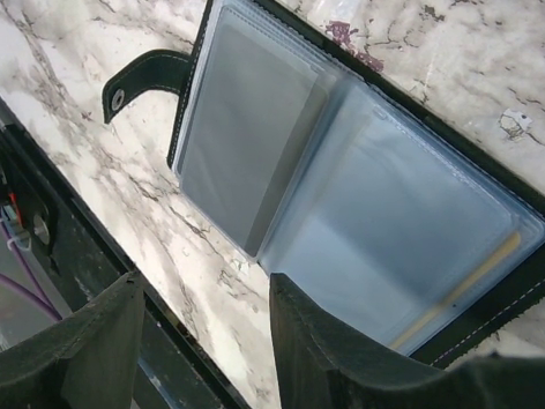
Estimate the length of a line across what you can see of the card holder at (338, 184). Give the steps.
Real size ≈ 15.7 cm
Edge pixels: (186, 74), (516, 314)
Apparent size = √((516 − 186)² + (314 − 74)²) = 408 px
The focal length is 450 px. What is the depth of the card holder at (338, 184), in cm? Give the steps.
Depth = focal length × real size / apparent size = 450 × 15.7 / 408 = 17.3 cm
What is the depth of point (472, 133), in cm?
13.1
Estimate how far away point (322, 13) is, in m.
0.153
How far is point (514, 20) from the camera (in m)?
0.115
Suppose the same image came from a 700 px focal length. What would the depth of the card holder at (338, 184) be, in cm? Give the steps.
Depth = focal length × real size / apparent size = 700 × 15.7 / 408 = 26.9 cm
